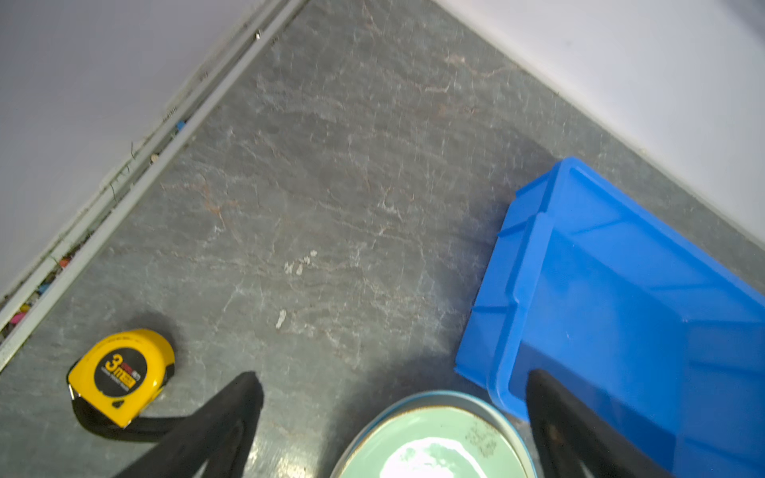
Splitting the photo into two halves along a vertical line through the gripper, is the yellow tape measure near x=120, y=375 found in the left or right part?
left
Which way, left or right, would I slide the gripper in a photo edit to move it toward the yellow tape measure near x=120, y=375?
left
